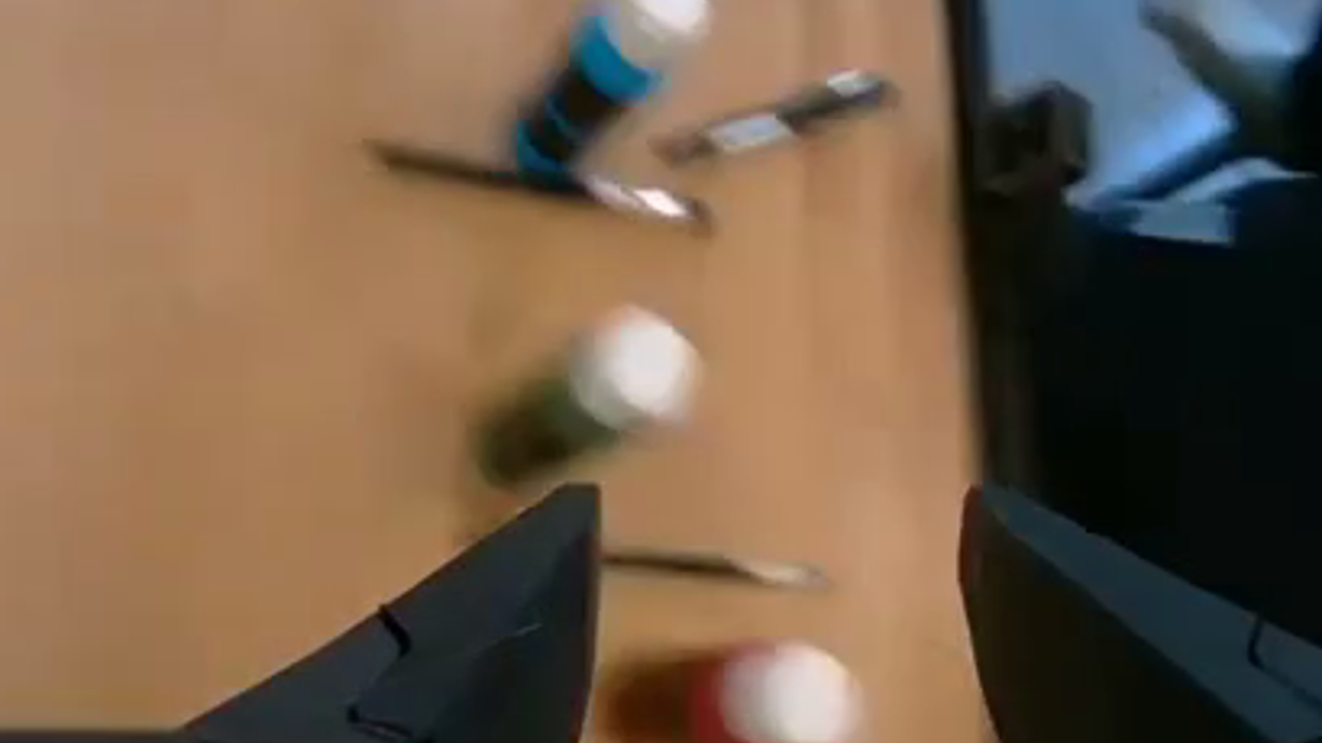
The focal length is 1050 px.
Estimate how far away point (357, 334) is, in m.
0.344
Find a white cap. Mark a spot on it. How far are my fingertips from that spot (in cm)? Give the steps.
Where the fingertips would meet: pixel (779, 532), depth ≈ 11.0 cm
White cap: pixel (631, 360), depth ≈ 27.7 cm
Ahead = object depth - fingertip depth = 27.7 - 11.0 = 16.7 cm
Right of the fingertips ≈ -2.3 cm
Down from the fingertips ≈ -1.6 cm
Total distance = √(ahead² + right² + down²) = √(16.7² + (-2.3)² + (-1.6)²) = 16.9 cm
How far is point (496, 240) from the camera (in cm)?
38.0
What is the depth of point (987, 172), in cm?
51.5
